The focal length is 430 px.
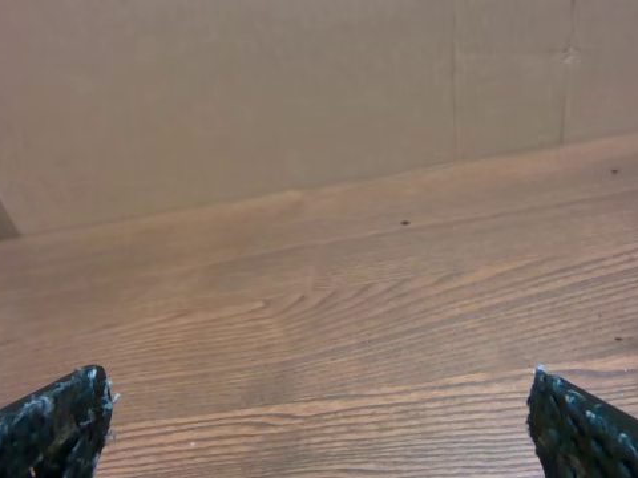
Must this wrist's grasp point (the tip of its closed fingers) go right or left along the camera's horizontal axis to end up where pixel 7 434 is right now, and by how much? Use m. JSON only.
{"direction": "left", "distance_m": 0.048}

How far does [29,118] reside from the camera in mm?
580

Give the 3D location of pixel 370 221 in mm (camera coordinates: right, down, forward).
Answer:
(60, -21, 503)

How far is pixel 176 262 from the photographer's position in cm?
51.2

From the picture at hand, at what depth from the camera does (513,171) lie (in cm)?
54.3

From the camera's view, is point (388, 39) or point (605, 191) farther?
point (388, 39)

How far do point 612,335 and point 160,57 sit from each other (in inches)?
22.05

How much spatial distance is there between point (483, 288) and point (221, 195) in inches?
15.89

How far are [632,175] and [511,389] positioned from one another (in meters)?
0.347

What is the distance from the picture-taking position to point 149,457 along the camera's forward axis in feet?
0.946

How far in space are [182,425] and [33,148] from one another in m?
0.492

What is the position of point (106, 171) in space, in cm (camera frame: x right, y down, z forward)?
(-30.0, -9.5, 61.6)

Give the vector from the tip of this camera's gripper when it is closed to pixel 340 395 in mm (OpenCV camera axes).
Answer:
(15, 75, 205)

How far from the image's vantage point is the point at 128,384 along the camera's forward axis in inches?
13.85

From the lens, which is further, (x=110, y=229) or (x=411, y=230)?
(x=110, y=229)

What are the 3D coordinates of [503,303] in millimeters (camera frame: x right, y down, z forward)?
(149, 52, 346)

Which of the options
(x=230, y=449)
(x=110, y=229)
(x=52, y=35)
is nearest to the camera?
(x=230, y=449)

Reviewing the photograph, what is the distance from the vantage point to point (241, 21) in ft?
1.722

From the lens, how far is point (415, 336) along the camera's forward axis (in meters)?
0.334

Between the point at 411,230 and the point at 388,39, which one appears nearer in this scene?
the point at 411,230

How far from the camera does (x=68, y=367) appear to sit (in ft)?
1.263

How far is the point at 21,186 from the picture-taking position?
2.059ft

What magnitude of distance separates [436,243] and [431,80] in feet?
0.799

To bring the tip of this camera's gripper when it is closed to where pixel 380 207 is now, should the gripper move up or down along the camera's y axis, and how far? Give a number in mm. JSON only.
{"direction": "up", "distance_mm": 72}

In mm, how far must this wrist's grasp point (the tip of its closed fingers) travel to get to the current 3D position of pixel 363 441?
197

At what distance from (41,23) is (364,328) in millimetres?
530

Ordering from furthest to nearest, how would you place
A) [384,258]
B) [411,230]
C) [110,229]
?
[110,229]
[411,230]
[384,258]
